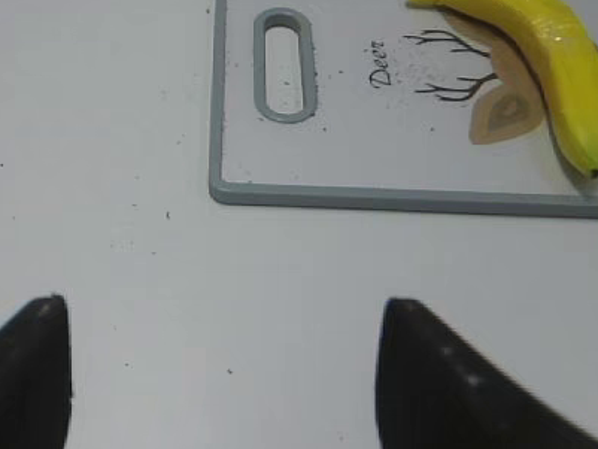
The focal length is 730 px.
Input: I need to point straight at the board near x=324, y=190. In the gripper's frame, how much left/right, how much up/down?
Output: Right: 6.3 centimetres / down: 9.4 centimetres.
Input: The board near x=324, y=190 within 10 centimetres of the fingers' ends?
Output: No.
